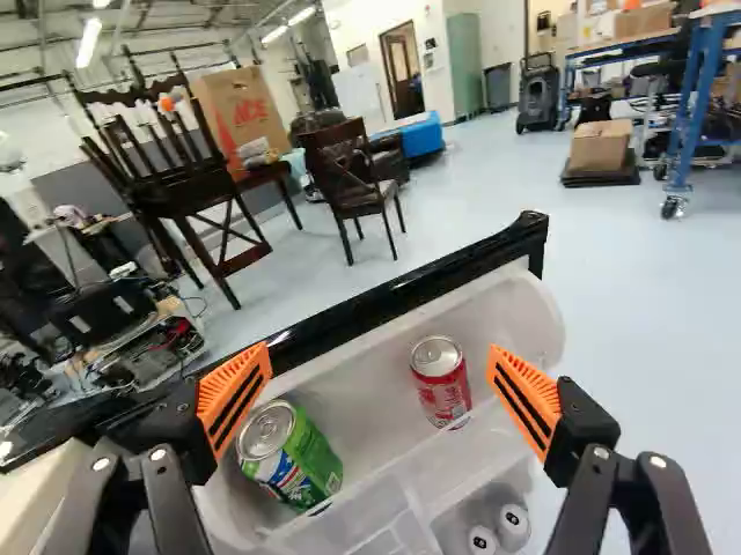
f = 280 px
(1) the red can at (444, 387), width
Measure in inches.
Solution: 2.0 inches
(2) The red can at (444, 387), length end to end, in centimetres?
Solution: 9.6 centimetres
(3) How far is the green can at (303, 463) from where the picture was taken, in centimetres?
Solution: 23.8 centimetres
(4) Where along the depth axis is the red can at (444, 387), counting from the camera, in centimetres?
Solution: 26.9 centimetres
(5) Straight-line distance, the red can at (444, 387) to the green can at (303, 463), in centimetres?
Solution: 14.2 centimetres
